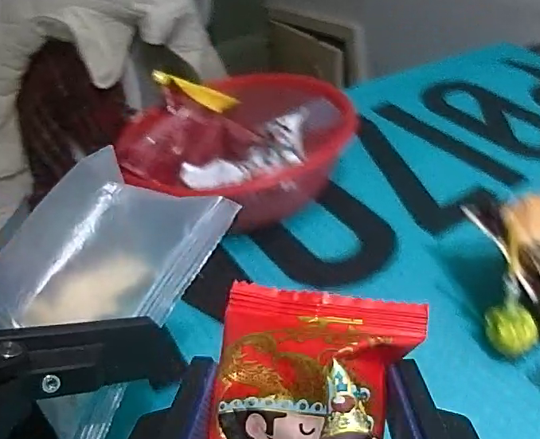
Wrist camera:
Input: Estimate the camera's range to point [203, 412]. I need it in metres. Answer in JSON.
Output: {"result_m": 0.097}
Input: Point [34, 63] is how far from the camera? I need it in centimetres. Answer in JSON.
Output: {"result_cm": 76.0}
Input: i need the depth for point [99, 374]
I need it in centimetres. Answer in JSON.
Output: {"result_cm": 11.4}
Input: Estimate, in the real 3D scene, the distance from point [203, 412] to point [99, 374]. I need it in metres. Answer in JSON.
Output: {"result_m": 0.034}
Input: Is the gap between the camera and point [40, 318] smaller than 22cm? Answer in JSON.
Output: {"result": true}
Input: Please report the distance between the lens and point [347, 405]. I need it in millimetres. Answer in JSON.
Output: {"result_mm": 95}
